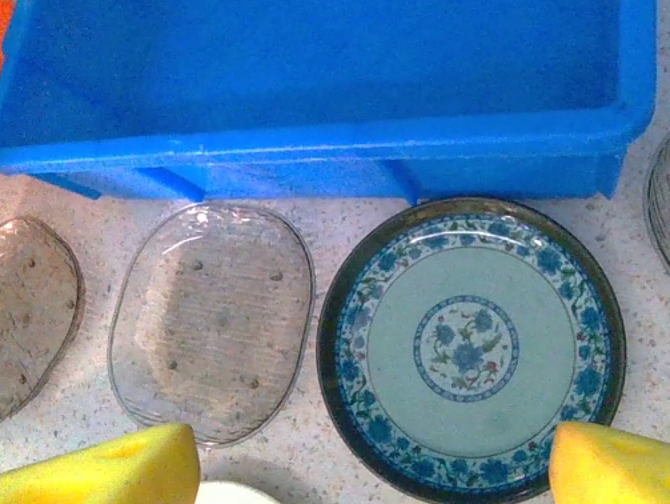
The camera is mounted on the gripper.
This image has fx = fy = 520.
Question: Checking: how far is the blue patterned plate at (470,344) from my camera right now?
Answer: ~261 mm.

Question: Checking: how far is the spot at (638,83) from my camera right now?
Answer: ~169 mm.

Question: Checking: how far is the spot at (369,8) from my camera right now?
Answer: ~344 mm.

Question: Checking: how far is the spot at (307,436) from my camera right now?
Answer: ~290 mm.

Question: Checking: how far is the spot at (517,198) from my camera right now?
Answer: ~269 mm.

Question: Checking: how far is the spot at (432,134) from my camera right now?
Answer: ~196 mm.

